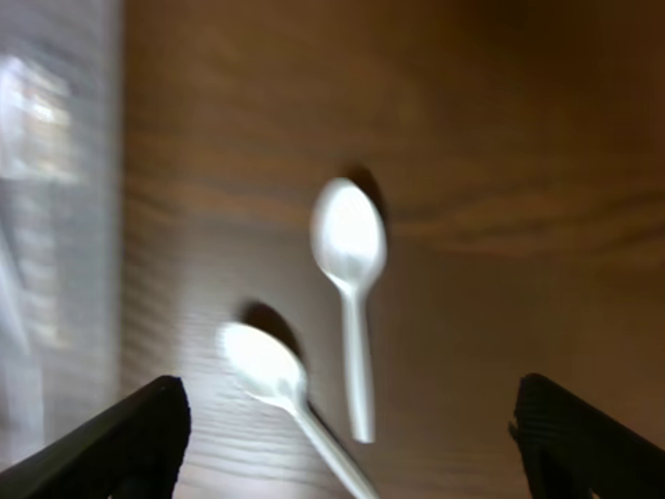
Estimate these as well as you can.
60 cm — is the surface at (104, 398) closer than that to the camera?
yes
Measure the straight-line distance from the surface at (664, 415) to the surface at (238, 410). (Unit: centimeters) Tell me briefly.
Around 27.6 cm, point to point.
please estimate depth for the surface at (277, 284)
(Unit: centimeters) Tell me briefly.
Roughly 27.6 cm from the viewpoint.
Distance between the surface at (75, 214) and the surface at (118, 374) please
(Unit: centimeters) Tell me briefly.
That's roughly 10.4 cm.
